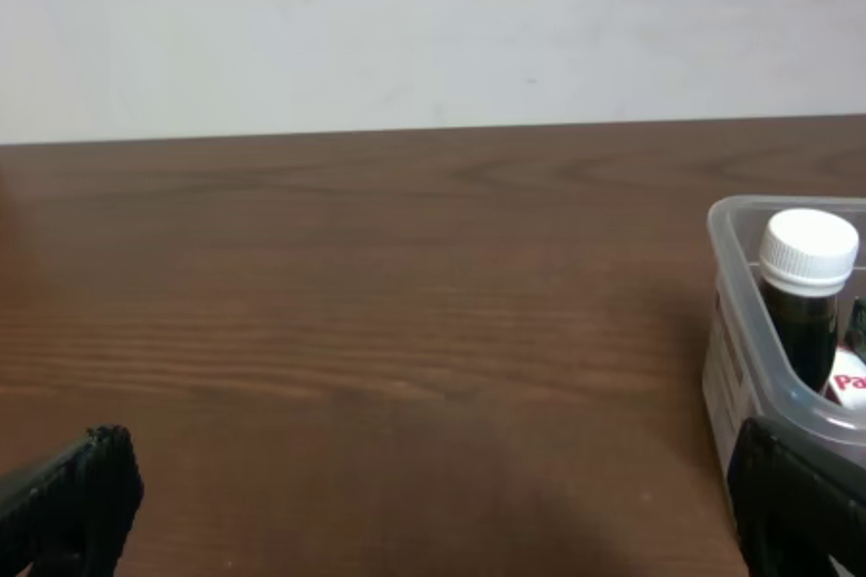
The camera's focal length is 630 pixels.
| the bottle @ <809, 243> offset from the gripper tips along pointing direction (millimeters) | 125 |
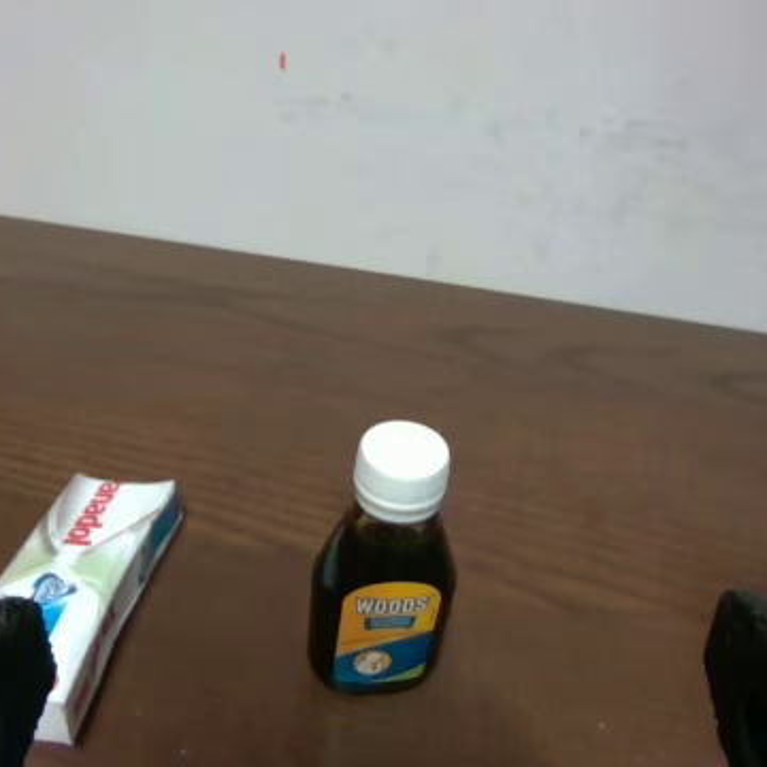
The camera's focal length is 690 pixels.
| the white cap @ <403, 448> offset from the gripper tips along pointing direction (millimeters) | 119 |
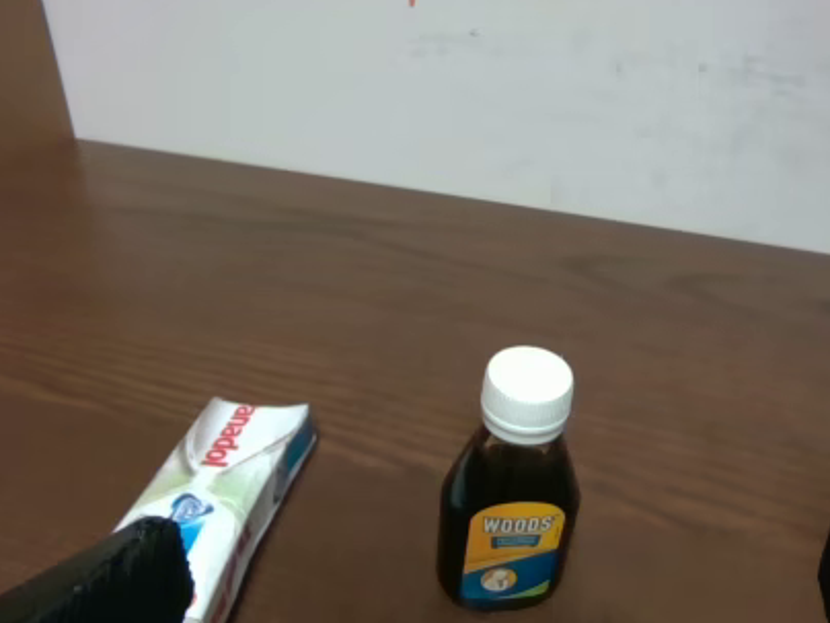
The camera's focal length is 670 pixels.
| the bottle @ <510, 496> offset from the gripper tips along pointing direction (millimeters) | 109 |
